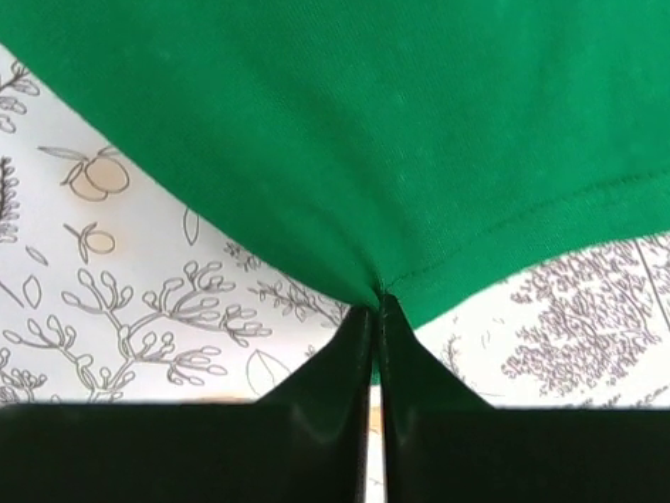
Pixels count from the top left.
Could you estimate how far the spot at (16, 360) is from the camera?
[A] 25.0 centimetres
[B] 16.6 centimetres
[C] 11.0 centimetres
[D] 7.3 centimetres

B

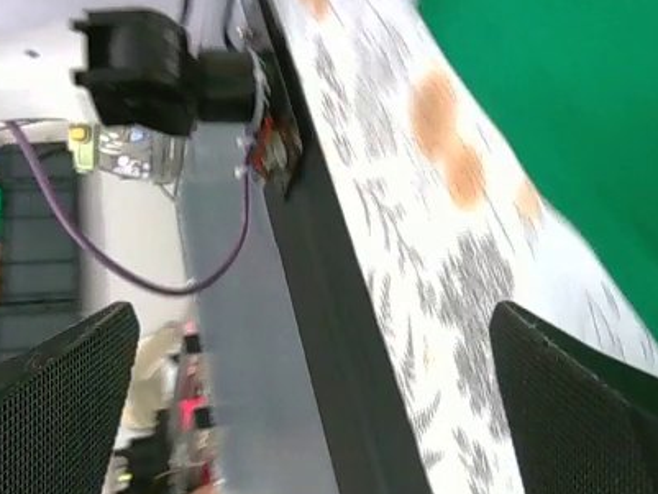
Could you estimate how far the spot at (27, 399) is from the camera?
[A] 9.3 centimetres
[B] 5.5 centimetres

A

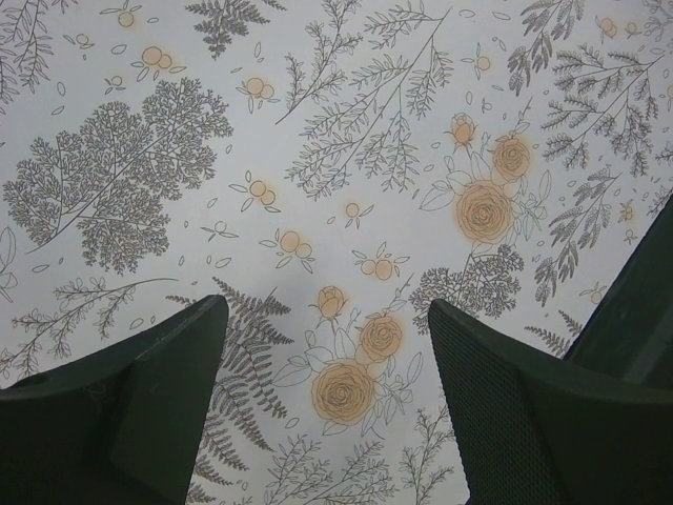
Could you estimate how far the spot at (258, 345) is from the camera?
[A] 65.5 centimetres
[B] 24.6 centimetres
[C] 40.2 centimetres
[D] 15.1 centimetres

B

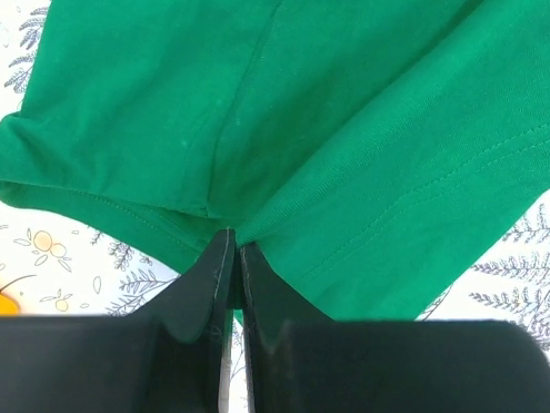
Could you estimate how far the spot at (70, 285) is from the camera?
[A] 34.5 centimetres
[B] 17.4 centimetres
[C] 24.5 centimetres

C

